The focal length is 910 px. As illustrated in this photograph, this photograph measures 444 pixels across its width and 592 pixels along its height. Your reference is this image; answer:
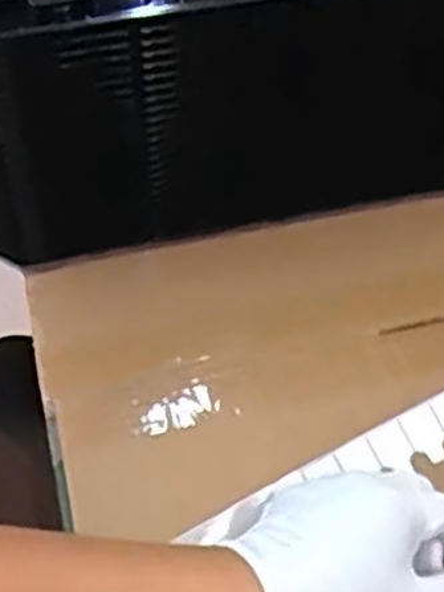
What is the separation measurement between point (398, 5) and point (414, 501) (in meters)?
0.261

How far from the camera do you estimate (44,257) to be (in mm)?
586

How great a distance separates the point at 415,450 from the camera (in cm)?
49.3

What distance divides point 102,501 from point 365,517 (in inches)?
6.12

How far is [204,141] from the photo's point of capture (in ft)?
1.760

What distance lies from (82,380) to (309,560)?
0.194 metres

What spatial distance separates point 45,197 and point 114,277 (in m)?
0.073

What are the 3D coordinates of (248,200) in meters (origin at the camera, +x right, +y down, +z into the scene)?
(0.017, -0.062, 0.589)

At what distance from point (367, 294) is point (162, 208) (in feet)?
0.475

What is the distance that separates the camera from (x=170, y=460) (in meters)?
0.531

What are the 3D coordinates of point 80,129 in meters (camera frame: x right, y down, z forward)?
(-0.079, -0.093, 0.504)

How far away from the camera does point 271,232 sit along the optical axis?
61.0 cm

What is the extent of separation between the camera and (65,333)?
0.571 meters

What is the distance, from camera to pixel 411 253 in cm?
61.3

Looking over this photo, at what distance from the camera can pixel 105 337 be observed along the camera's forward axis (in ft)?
1.859

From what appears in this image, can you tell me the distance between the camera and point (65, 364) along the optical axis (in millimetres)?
559

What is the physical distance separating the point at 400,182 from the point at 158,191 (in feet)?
0.547

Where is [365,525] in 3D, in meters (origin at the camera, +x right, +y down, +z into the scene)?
(0.067, 0.107, 0.436)
